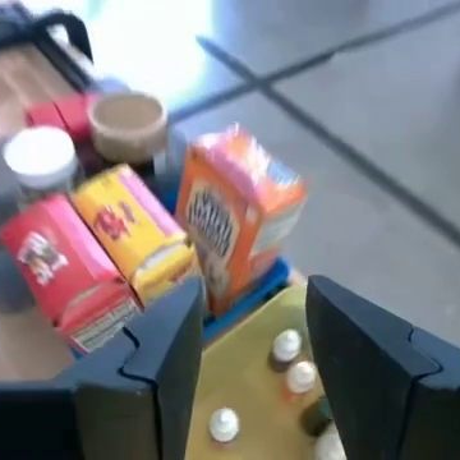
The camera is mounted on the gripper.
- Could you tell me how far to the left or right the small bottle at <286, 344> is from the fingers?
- It comes to 1.3 in to the right.
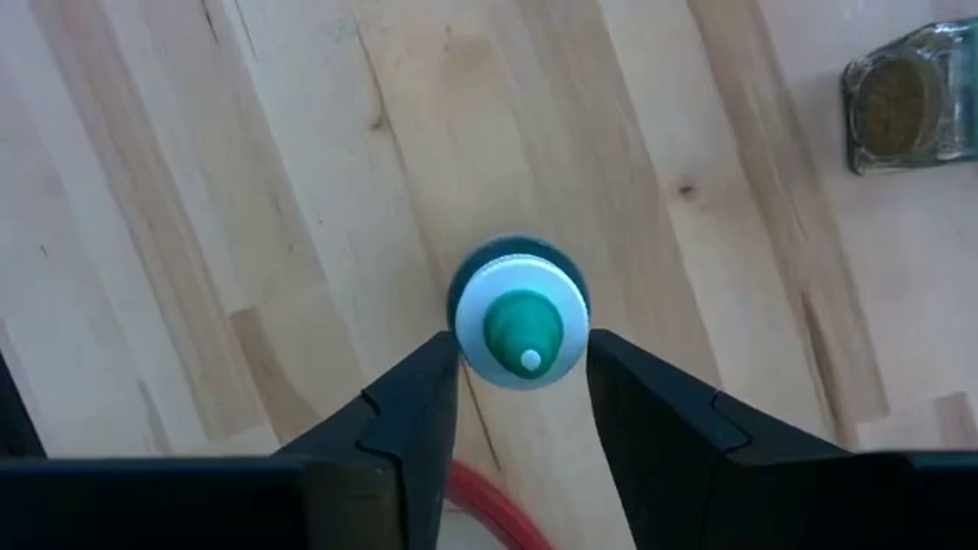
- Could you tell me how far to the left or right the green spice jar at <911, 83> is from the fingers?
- It comes to 4.8 in to the right.
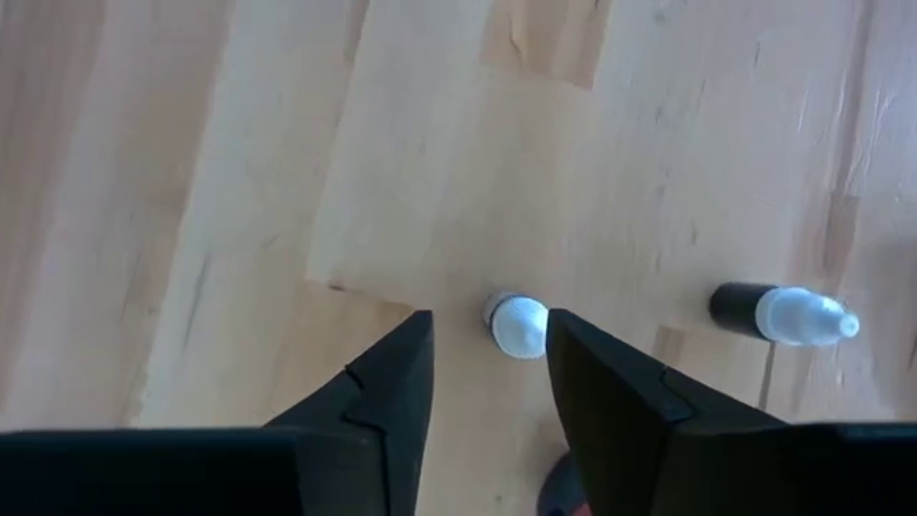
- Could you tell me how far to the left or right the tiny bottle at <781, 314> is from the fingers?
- It comes to 3.5 in to the right.
